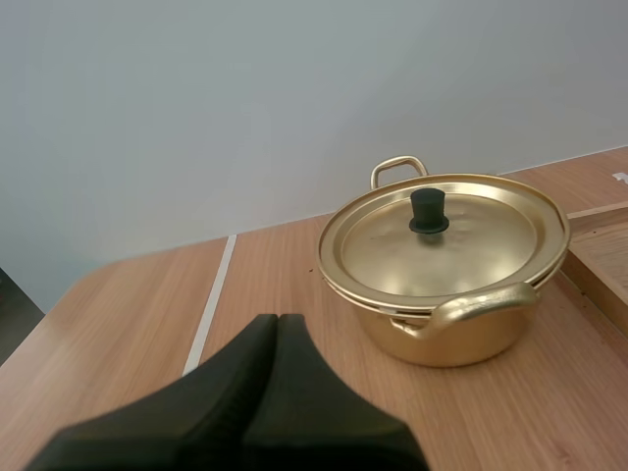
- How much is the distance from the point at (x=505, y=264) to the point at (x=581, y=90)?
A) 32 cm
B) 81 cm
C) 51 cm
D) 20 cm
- A
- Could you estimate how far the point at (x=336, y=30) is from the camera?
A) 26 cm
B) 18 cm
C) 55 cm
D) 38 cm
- D
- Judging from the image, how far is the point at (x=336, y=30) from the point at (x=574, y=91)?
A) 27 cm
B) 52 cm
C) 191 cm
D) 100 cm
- A
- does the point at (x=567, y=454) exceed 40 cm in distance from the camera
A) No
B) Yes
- A
